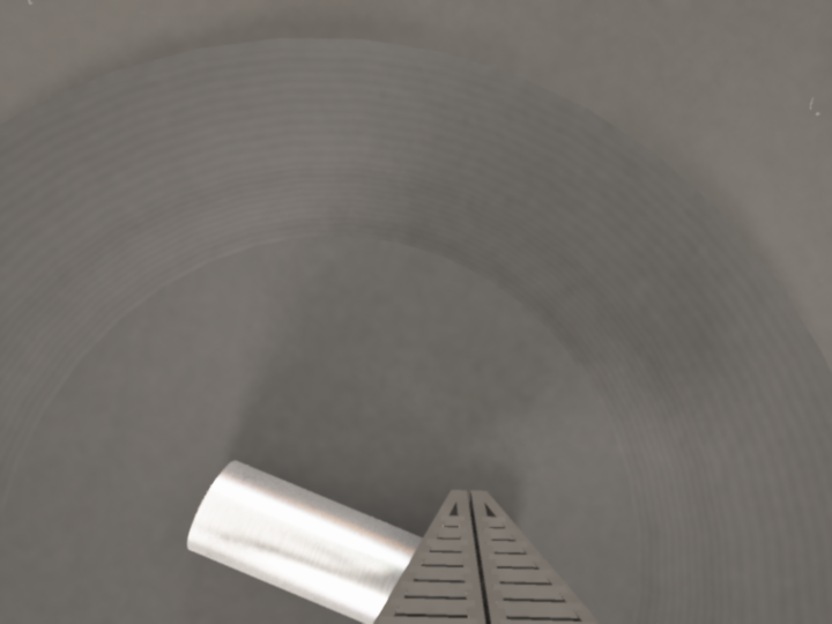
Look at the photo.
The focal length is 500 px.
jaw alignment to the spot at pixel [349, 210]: left: 0.03 m and up: 0.05 m
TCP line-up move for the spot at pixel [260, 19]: left: 0.06 m and up: 0.10 m
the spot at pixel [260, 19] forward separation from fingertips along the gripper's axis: 0.09 m
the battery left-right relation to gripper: left
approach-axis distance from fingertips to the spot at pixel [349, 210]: 0.05 m
